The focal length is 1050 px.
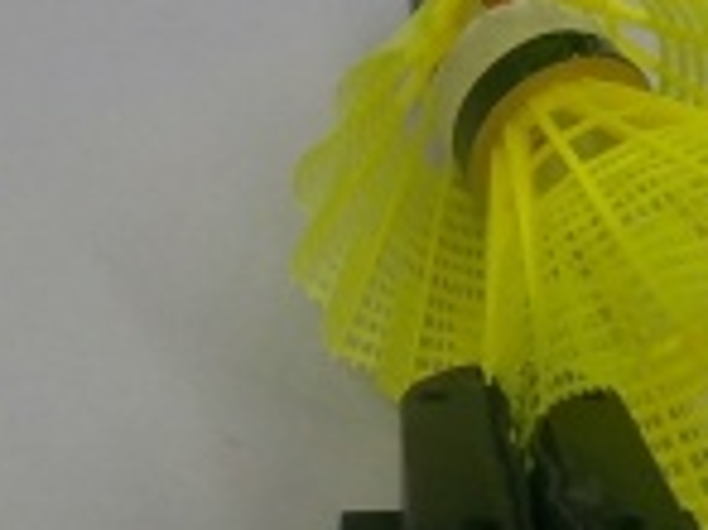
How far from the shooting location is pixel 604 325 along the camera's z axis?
0.108 metres

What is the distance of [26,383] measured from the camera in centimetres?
13.9

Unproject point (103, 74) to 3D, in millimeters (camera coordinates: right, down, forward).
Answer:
(-39, -29, 172)

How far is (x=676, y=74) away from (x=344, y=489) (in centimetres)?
7.2

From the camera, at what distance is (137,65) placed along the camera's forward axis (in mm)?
174

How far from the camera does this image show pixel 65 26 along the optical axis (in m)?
0.178

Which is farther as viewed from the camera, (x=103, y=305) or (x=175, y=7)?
(x=175, y=7)

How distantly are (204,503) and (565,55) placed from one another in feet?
0.227

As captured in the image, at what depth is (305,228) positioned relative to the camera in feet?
0.509

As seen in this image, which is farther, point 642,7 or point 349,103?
point 349,103

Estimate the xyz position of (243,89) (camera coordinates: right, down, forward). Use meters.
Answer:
(-0.017, -0.027, 0.172)

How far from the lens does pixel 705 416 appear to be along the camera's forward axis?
124 mm

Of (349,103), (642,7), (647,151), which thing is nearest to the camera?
(647,151)

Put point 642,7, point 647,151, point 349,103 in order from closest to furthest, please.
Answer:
point 647,151 → point 642,7 → point 349,103

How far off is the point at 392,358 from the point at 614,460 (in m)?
0.054

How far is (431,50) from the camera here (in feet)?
0.458

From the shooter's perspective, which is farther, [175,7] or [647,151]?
[175,7]

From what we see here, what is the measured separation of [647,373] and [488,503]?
0.046 meters

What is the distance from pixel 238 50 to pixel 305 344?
0.190 feet

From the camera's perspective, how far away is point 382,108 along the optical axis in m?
0.148

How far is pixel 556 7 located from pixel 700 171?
0.109 ft

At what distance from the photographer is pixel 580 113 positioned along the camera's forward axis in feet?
0.383

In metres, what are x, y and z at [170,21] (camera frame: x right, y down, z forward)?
(-0.030, -0.040, 0.180)
